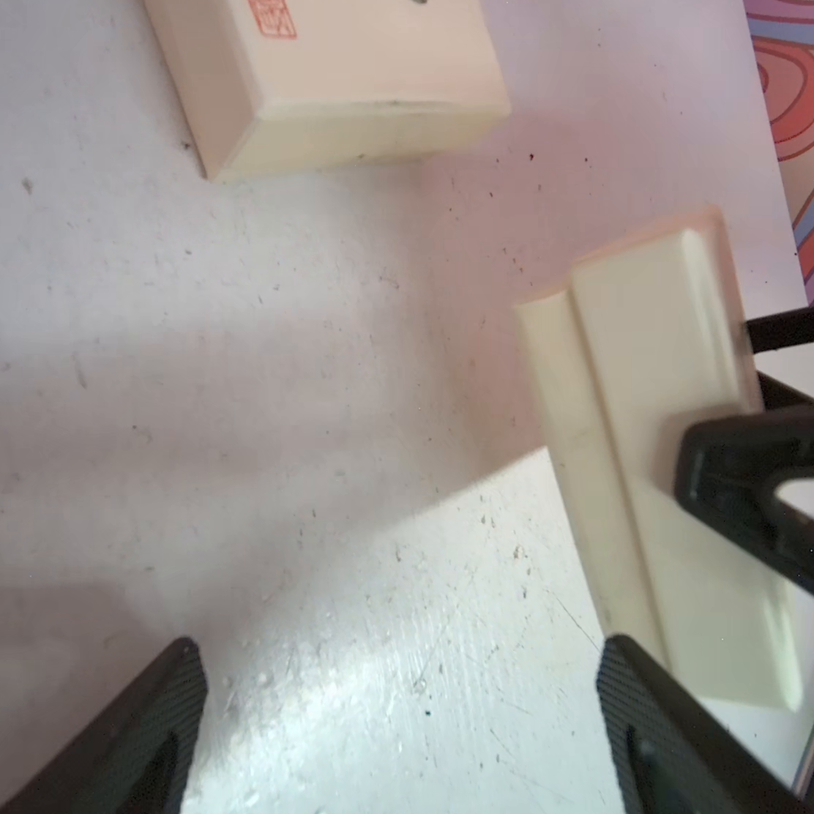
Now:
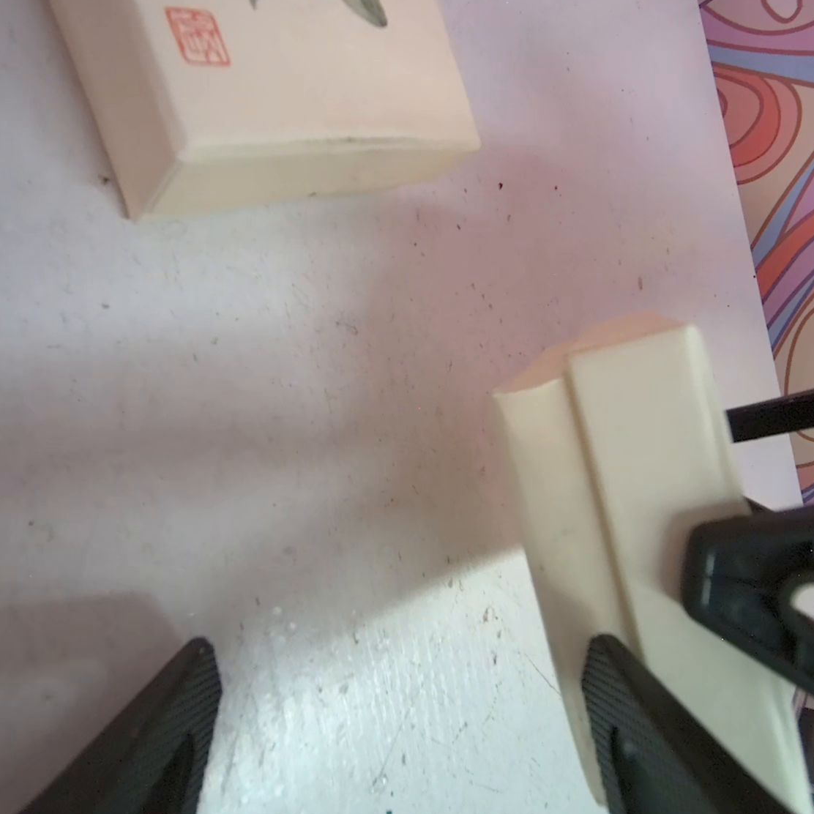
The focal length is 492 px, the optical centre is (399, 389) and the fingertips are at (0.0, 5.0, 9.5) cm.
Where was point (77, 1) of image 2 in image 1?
out of view
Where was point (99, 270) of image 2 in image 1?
[183, 221]
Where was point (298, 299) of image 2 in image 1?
[346, 255]
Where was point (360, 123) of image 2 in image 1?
[404, 88]
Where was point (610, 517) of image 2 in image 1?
[611, 419]
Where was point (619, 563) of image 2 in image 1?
[621, 462]
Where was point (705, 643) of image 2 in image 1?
[697, 533]
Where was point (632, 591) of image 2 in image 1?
[632, 486]
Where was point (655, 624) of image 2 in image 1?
[653, 517]
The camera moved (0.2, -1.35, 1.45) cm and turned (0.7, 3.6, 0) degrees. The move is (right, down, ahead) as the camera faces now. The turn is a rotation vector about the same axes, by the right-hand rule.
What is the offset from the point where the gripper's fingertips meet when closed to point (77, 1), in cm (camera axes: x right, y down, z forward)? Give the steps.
Same point in image 1: out of view, so can't triangulate
Estimated depth ≈ 8.6 cm
Right of the camera ≈ -5.7 cm
Down from the camera ≈ -6.4 cm
From the fingertips = (right, down, depth) - fingertips = (-5.7, -6.4, 8.6) - (0.0, 5.0, 9.5) = (-5.7, -11.4, -0.9) cm
If I closed now, would that point be between the fingertips? no
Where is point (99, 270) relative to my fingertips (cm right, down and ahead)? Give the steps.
Same point in image 1: (183, 221)
Lens distortion: small
Corrected for the turn = (183, 221) rotated by (-0.7, -3.6, 0) degrees = (146, 223)
Shift in x = 146 - 99 = 47 px
Pixels from centre = 146 - 399 = -253 px
Depth = (focal length · move right - pixels from centre · move ahead) / shift = (492 · 0.2 - (-253) · 1.45) / 47 = (98.4 - (-366.85)) / 47 = 465.25 / 47 = 9.9 cm
Right of the camera ≈ -6.1 cm
Down from the camera ≈ -2.2 cm
From the fingertips = (right, down, depth) - fingertips = (-6.1, -2.2, 9.9) - (0.0, 5.0, 9.5) = (-6.1, -7.2, 0.4) cm
If I closed now, would that point be between the fingertips? no
